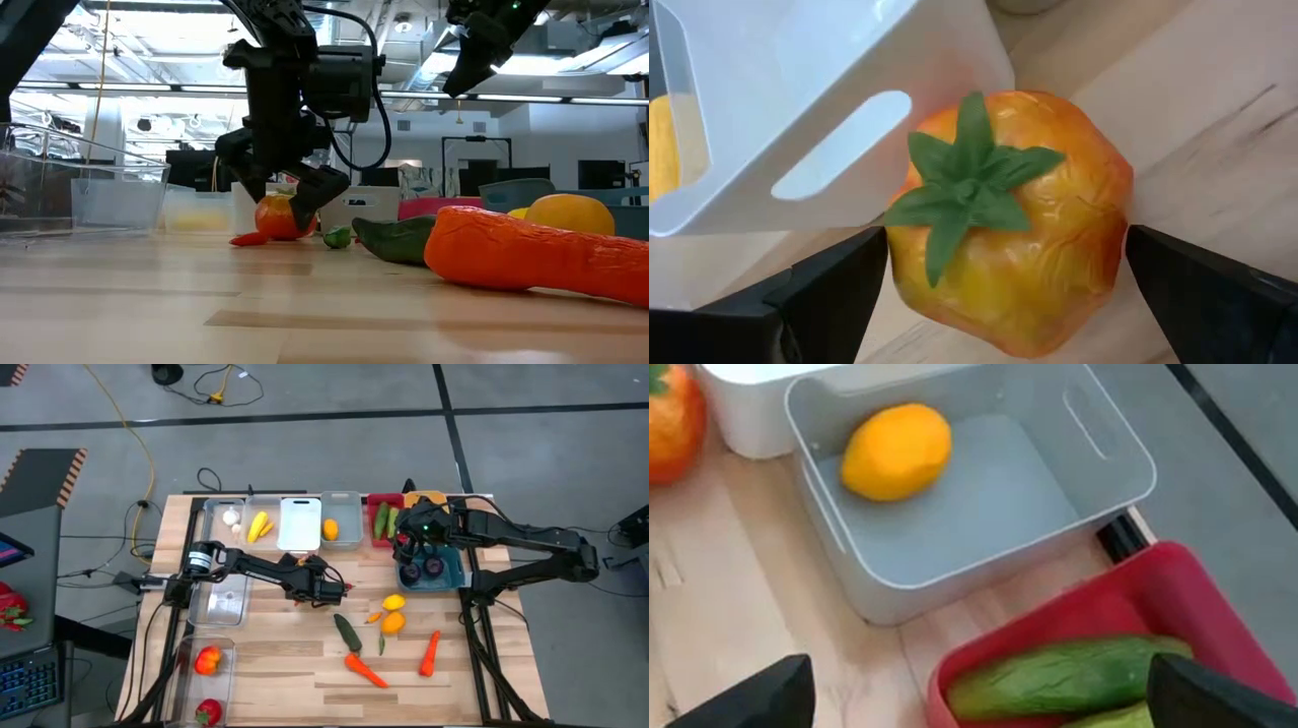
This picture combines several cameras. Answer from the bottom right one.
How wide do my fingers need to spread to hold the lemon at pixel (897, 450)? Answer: 6.6 centimetres
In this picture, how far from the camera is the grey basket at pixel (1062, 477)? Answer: 41.2 centimetres
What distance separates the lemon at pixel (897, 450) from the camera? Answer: 34.4 centimetres
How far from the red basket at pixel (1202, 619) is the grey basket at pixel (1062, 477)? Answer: 13.8 centimetres
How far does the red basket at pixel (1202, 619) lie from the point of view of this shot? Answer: 34.5 centimetres
